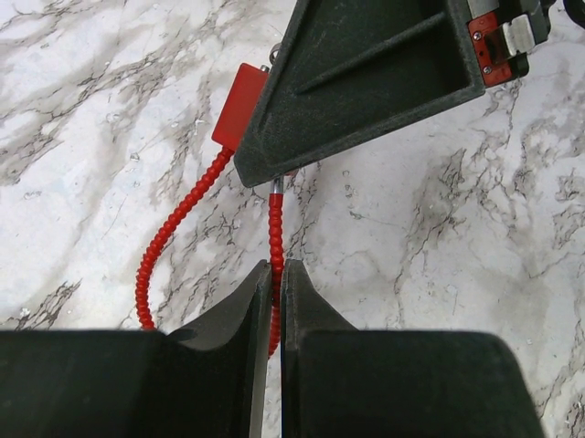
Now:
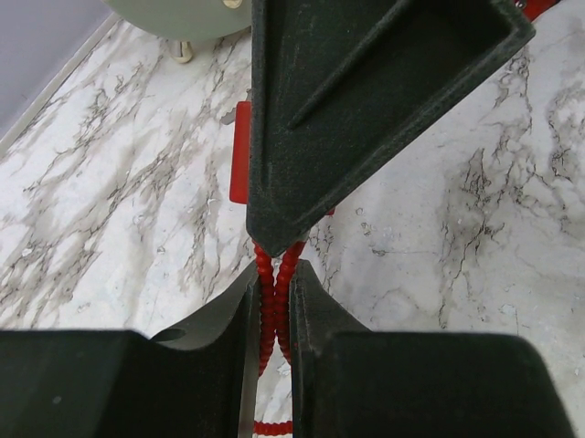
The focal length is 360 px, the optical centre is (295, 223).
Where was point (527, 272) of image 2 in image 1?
[474, 263]
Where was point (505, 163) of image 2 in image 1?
[479, 167]
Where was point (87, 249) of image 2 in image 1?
[45, 133]
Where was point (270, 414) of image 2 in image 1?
hidden
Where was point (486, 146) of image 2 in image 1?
[468, 148]
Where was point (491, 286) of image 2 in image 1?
[443, 267]
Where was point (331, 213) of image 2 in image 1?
[318, 168]
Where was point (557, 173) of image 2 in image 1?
[516, 188]
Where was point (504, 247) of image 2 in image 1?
[461, 238]
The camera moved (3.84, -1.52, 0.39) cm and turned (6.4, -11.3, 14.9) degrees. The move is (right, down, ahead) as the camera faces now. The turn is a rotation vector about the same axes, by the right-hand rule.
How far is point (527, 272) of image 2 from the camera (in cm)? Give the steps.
Match in image 1: (474, 263)
Lens distortion: small
Corrected for the turn = (474, 263) rotated by (-6.4, 11.3, -14.9) degrees = (587, 247)
Shift in x = 587 - 527 = 60 px
Pixels from centre = 587 - 295 = 292 px
Depth = (focal length × move right - pixels from centre × move ahead) / shift = (360 × 3.84 - 292 × 0.39) / 60 = (1382.4 - 113.88) / 60 = 1268.52 / 60 = 21.1 cm
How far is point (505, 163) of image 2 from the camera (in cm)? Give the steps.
Match in image 1: (479, 167)
Lens distortion: small
Corrected for the turn = (479, 167) rotated by (-6.4, 11.3, -14.9) degrees = (555, 143)
Shift in x = 555 - 505 = 50 px
Pixels from centre = 555 - 295 = 260 px
Depth = (focal length × move right - pixels from centre × move ahead) / shift = (360 × 3.84 - 260 × 0.39) / 50 = (1382.4 - 101.4) / 50 = 1281 / 50 = 25.6 cm
